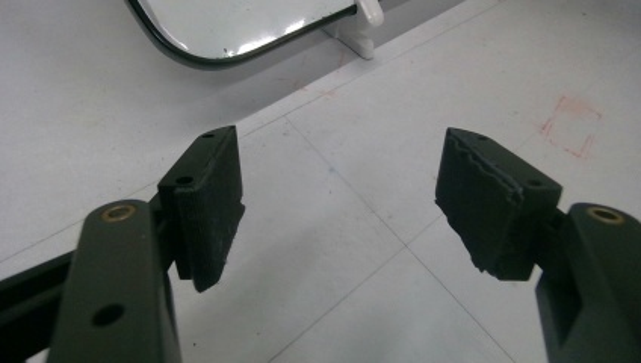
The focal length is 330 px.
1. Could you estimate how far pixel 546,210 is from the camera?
~7.5 cm
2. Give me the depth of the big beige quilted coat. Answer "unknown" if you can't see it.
unknown
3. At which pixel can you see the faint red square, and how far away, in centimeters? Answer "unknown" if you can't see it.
572,124, 19.4 cm
